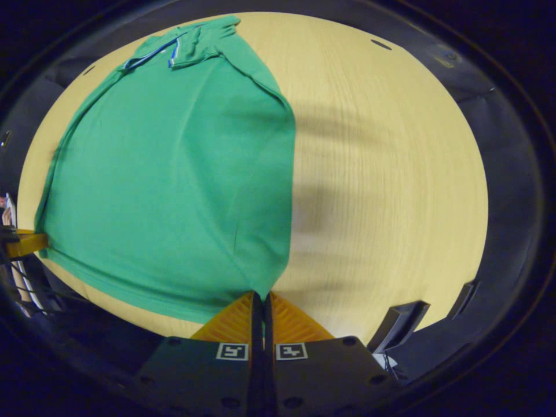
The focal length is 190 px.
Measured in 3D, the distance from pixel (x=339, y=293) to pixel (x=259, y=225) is 87 millimeters.
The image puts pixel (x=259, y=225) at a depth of 124 millimeters.
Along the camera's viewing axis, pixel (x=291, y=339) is 71 millimeters out.
